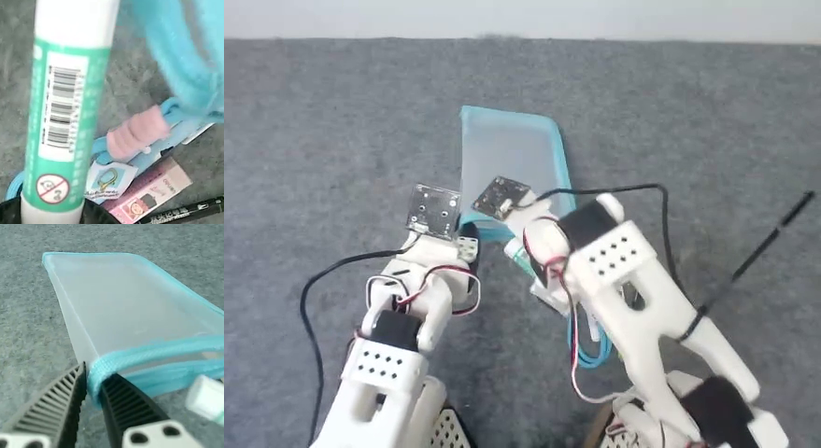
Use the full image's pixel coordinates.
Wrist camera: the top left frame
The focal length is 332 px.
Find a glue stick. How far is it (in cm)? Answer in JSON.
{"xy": [67, 103], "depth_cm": 9.4}
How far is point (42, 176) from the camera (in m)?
0.11
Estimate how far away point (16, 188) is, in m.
0.21
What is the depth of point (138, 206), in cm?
20.0
